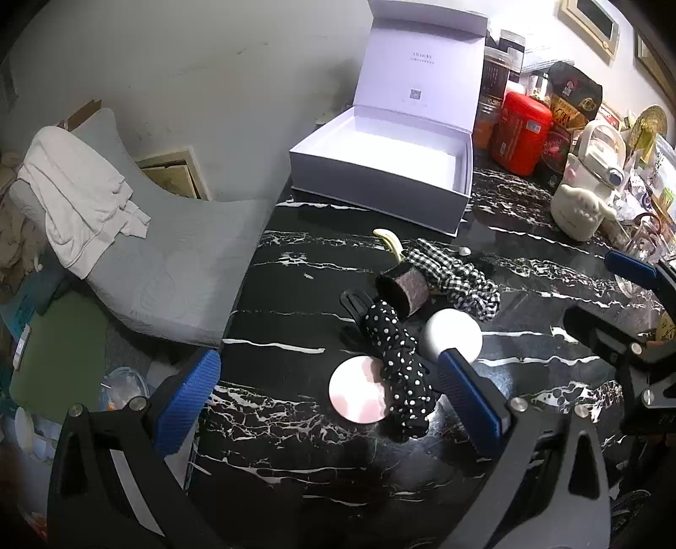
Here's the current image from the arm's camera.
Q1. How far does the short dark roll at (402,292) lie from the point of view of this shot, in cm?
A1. 20.0cm

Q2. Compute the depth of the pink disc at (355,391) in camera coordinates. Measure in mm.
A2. 166mm

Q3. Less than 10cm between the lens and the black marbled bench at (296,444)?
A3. no

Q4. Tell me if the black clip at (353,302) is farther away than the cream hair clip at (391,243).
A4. no

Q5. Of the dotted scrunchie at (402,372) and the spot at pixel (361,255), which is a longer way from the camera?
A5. the spot at pixel (361,255)

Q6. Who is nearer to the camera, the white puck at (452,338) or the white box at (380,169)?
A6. the white puck

